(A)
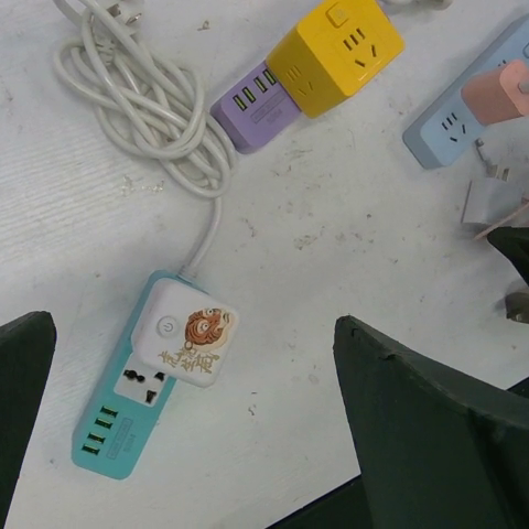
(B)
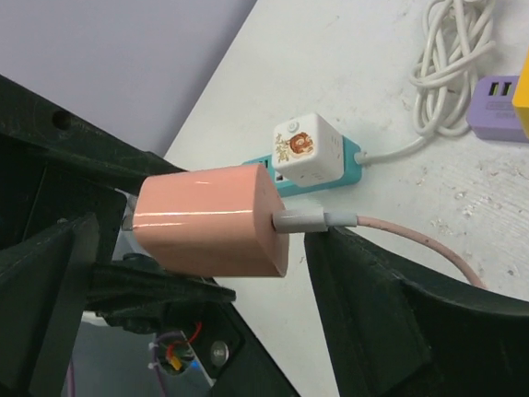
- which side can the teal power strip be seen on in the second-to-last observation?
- left
